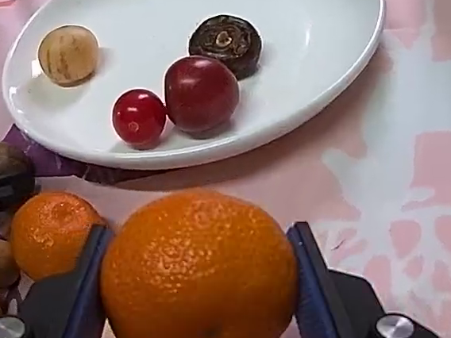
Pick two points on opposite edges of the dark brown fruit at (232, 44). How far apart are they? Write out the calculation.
Physical size ≈ 4.3 cm
Edges: (198, 28), (260, 58)
Size in pixels = √((260 - 198)² + (58 - 28)²) = 69 px
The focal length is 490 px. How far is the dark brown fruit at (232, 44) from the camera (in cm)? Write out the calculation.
Distance = focal length × physical size / size in pixels = 490 × 4.3 / 69 = 30.5 cm
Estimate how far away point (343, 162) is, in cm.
23.8
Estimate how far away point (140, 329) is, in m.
0.09
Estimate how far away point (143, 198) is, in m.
0.25
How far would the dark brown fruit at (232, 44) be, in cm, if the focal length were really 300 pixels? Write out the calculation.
Distance = focal length × physical size / size in pixels = 300 × 4.3 / 69 = 18.7 cm
